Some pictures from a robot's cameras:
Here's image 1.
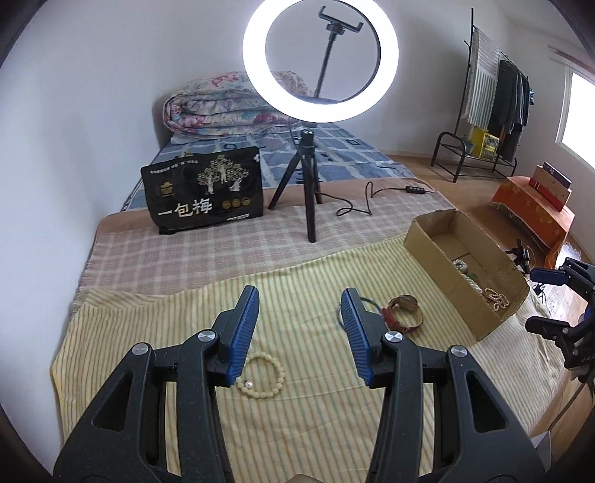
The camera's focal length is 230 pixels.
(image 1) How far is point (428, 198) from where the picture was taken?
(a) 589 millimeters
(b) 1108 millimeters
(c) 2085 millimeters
a
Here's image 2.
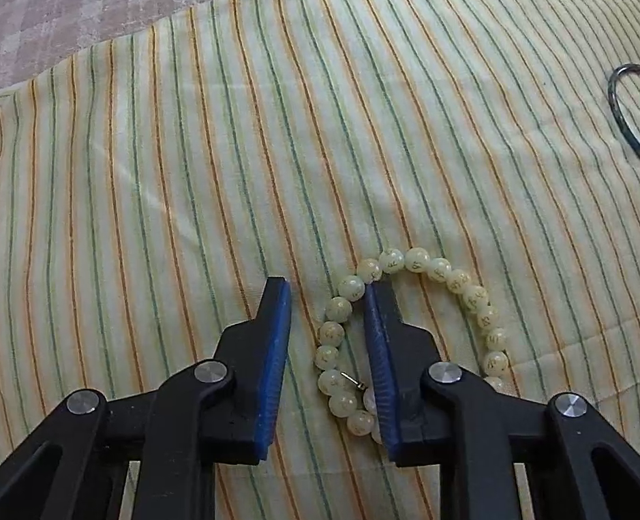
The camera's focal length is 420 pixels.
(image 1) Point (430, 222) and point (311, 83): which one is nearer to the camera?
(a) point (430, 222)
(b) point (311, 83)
a
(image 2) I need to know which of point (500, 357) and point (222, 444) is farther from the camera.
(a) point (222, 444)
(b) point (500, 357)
b
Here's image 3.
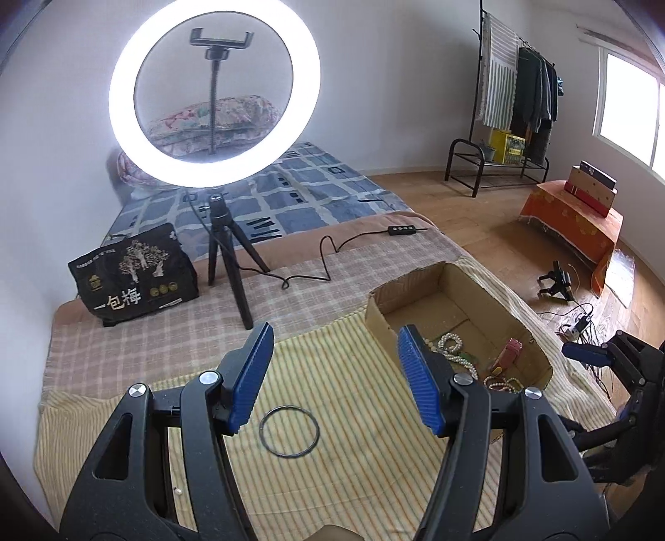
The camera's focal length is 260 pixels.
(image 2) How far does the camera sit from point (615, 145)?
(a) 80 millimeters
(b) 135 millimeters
b
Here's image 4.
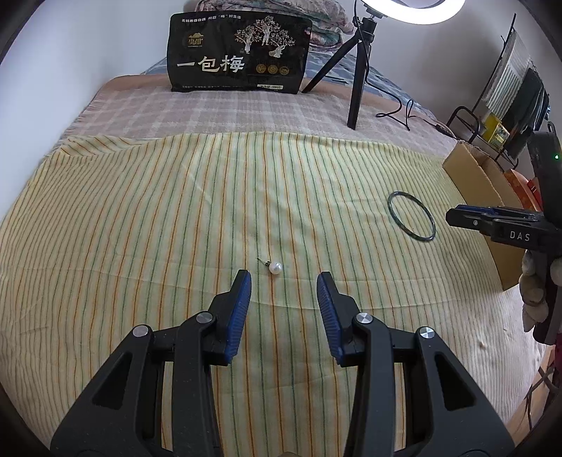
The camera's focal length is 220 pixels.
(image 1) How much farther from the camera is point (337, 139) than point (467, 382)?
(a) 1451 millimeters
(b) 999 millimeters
b
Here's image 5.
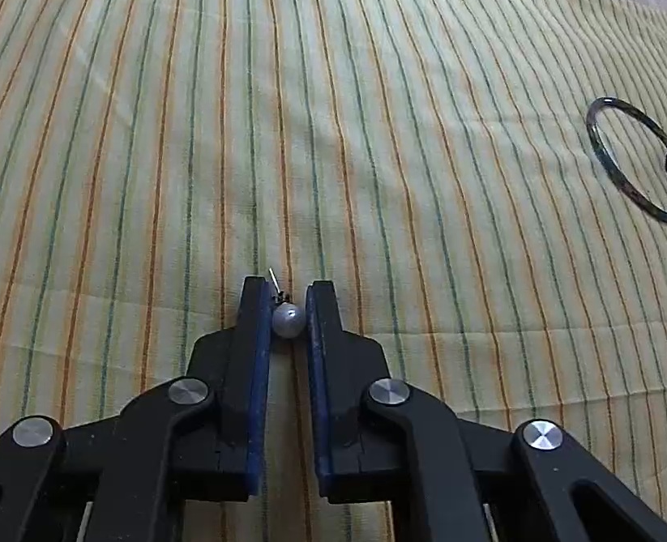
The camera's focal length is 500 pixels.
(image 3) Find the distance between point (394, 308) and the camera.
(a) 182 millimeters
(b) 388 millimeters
b
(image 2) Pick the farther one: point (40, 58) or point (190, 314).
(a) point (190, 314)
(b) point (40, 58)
b
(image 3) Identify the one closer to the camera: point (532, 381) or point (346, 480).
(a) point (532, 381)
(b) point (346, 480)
b
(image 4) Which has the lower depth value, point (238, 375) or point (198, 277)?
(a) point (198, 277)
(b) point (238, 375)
b
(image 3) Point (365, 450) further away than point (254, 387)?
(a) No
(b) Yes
b
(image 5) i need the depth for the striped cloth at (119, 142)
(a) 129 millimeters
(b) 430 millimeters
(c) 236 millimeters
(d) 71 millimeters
a
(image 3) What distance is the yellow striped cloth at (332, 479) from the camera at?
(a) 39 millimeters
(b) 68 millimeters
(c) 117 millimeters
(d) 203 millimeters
d
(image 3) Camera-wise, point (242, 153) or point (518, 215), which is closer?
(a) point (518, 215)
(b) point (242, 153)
b
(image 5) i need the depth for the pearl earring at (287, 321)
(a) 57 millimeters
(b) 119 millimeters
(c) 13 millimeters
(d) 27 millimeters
b
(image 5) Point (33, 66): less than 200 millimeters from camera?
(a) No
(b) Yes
b
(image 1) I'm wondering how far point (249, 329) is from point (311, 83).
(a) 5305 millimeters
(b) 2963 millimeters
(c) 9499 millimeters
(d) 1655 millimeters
d
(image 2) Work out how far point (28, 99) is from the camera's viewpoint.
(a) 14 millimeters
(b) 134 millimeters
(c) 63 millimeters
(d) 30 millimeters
b
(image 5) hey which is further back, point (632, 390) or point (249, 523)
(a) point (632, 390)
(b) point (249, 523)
a
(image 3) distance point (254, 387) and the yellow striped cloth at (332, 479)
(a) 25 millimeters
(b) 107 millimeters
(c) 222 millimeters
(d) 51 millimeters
c
